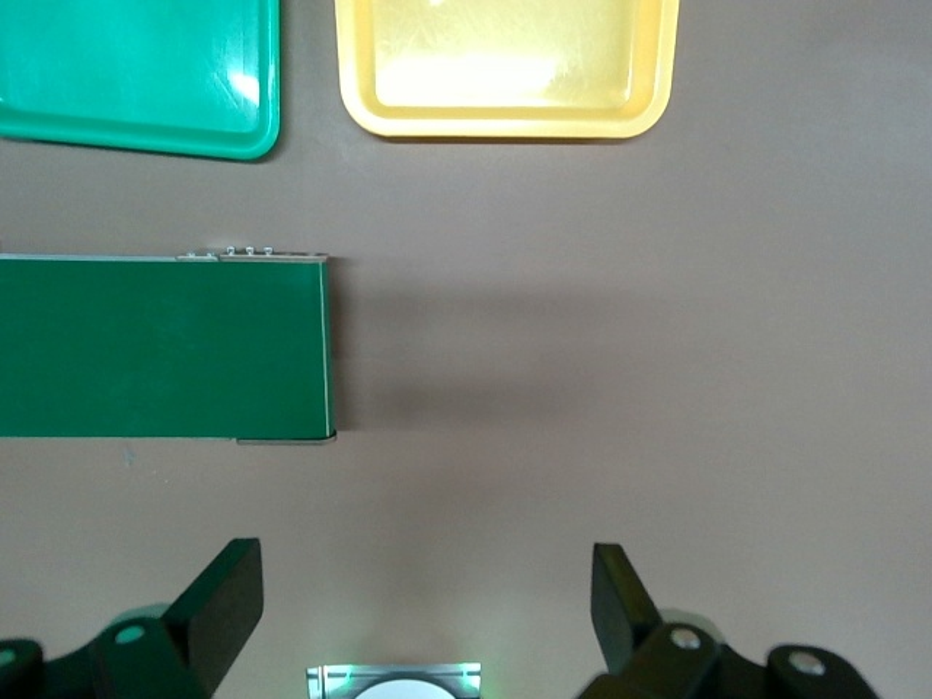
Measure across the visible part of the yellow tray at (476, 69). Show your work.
Real size: about 26.5 cm
Edges: (340, 69), (672, 69)
Size in the image = 672 - 340 = 332 px
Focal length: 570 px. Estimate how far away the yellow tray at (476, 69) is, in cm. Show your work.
Depth = focal length * real size / size in the image = 570 * 26.5 / 332 = 45.5 cm
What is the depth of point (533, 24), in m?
0.456
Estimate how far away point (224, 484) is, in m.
0.562
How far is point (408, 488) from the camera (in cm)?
57.1
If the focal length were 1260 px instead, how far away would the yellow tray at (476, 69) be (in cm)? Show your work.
Depth = focal length * real size / size in the image = 1260 * 26.5 / 332 = 100.6 cm
